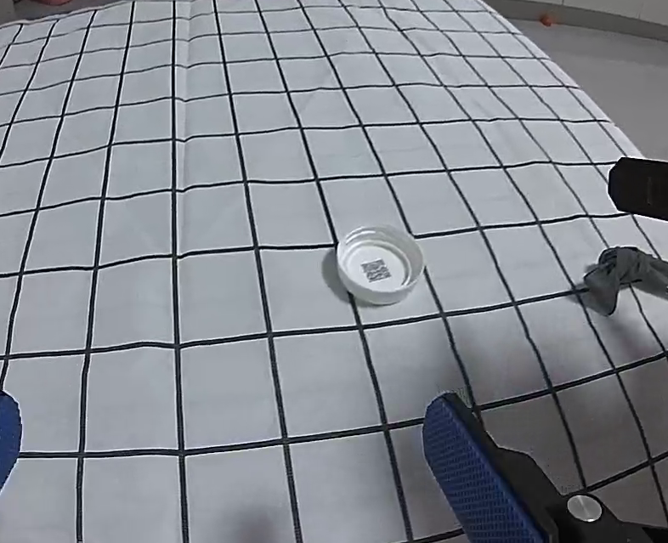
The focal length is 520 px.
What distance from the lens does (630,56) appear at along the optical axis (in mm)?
1523

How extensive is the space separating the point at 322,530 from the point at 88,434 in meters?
0.094

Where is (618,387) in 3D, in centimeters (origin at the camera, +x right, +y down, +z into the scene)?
(13.4, 5.3, 21.1)

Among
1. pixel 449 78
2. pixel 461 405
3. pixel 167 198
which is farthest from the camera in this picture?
pixel 449 78

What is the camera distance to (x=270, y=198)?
26.4 centimetres

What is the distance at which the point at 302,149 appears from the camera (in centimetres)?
29.3

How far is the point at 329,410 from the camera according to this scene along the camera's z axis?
0.640 ft

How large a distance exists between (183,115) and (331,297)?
163 millimetres

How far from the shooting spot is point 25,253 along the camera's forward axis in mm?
225

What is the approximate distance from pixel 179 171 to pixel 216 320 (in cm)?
10.1

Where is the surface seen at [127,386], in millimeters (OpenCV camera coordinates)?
(-79, 46, 190)

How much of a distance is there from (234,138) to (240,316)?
0.414 feet

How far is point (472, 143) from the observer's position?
31.3 centimetres

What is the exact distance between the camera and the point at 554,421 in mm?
199

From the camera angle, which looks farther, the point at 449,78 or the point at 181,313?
the point at 449,78

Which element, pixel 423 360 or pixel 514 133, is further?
pixel 514 133

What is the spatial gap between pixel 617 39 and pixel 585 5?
20.8 centimetres

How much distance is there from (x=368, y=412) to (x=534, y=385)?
0.075 meters

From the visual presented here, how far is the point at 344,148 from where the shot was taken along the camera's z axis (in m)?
0.297

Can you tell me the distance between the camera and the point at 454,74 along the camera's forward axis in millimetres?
370

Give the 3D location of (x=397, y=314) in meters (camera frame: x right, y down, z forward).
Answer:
(0.028, 0.019, 0.227)

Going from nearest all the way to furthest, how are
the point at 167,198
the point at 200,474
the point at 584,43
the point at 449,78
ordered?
the point at 200,474 < the point at 167,198 < the point at 449,78 < the point at 584,43

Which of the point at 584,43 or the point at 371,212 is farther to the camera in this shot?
the point at 584,43
